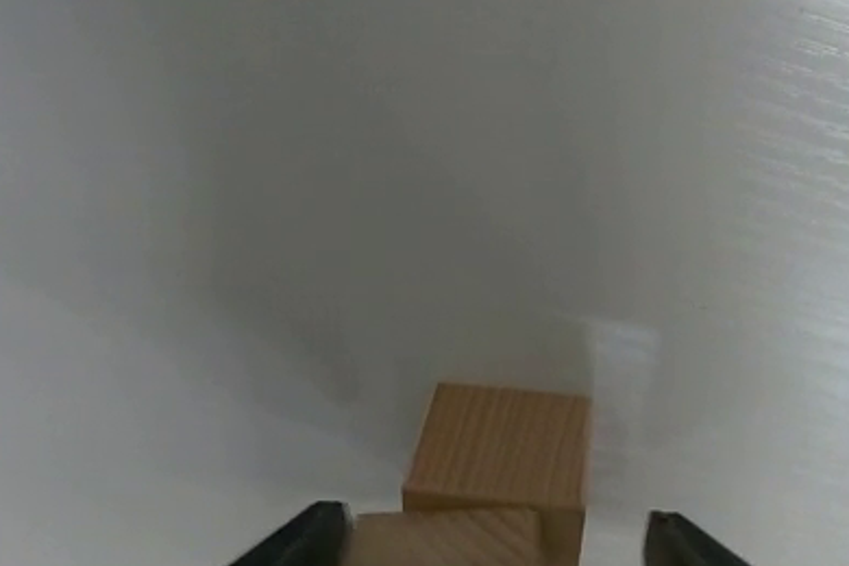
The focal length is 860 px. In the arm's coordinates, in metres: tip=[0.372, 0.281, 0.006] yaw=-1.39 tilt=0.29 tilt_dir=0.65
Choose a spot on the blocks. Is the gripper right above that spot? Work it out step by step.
Blocks: at (495, 451)
Spot straight below the gripper: (489, 524)
Error right in the image ≈ 0.000 m
Error up in the image ≈ 0.013 m
Image right, in the arm's axes = (cos(yaw), sin(yaw)) = (cos(-1.39), sin(-1.39)) = (0.180, -0.984)
Image up, in the arm's axes = (-sin(yaw), cos(yaw)) = (0.984, 0.180)
Move = error right * image right + error up * image up = 0.000 * (0.180, -0.984) + 0.013 * (0.984, 0.180) = (0.013, 0.002) m
Goal = tip + move = (0.372, 0.281) + (0.013, 0.002) = (0.385, 0.283) m
Distance to move = sqrt(0.013^2 + 0.002^2) = 0.013 m
Lined up (within 0.02 m)? 0.013 < 0.02, so yes
